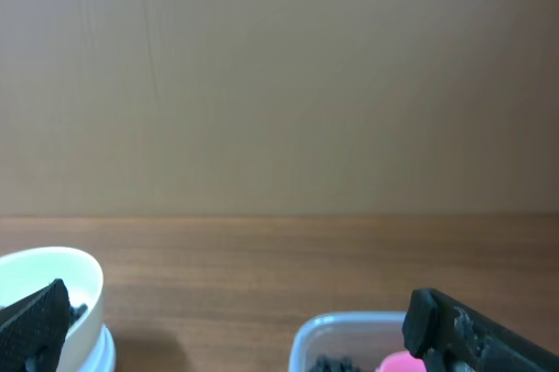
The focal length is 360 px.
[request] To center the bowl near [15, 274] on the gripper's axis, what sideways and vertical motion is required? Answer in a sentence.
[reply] Aligning the claw with the bowl near [15, 274] in the end effector's frame takes 241 millimeters to the left and 181 millimeters down.
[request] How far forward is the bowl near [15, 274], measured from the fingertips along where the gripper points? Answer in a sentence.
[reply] To be level with the bowl near [15, 274], the gripper must still advance 222 millimeters.
